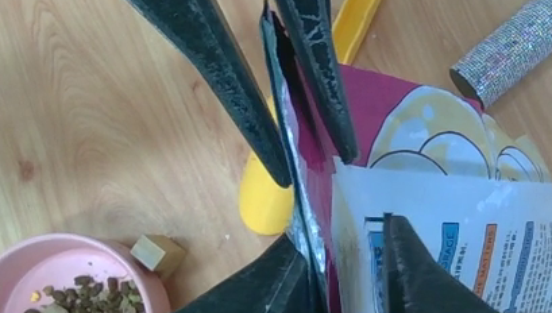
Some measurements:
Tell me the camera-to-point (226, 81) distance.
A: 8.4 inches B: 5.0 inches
B
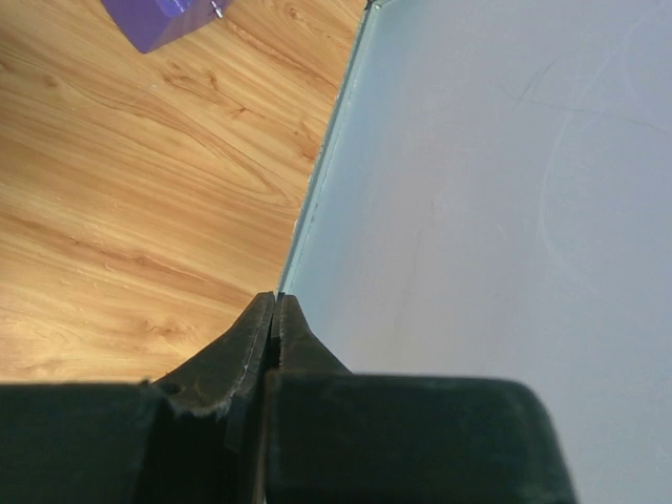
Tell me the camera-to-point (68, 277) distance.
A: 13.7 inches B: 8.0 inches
A
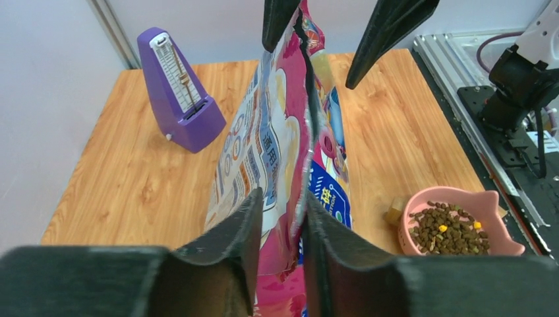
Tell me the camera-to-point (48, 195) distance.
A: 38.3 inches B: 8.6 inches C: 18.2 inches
C
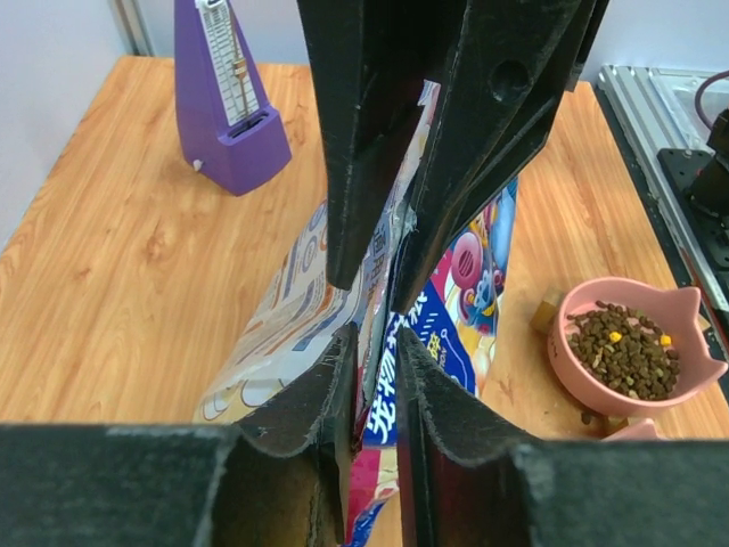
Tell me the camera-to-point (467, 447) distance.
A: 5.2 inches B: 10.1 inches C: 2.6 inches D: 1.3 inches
C
